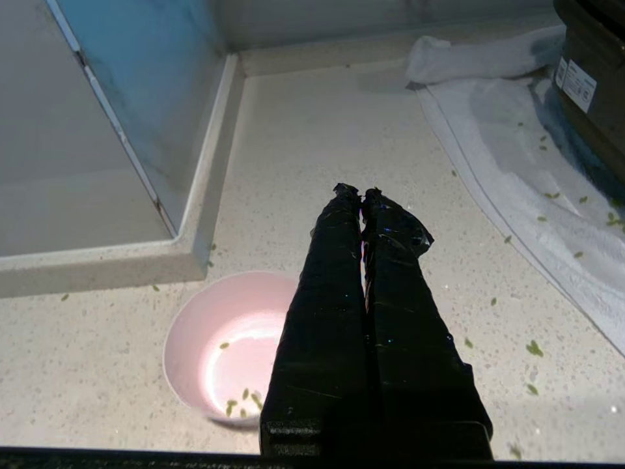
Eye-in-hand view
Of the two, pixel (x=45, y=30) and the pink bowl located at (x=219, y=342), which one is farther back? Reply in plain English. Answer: The pink bowl located at (x=219, y=342), it's more distant.
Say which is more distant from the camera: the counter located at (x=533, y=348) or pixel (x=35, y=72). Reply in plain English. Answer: Farther: the counter located at (x=533, y=348)
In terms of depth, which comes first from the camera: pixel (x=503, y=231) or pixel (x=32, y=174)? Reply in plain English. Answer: Pixel (x=32, y=174), it seems.
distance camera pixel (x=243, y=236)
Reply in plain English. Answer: Somewhere near 43.2 centimeters.
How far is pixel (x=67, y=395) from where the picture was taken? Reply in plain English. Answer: About 33.4 centimeters.
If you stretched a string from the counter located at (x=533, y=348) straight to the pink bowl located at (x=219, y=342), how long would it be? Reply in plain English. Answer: My estimate is 24.8 centimeters.
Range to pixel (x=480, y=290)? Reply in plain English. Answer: That's 35.5 centimeters.
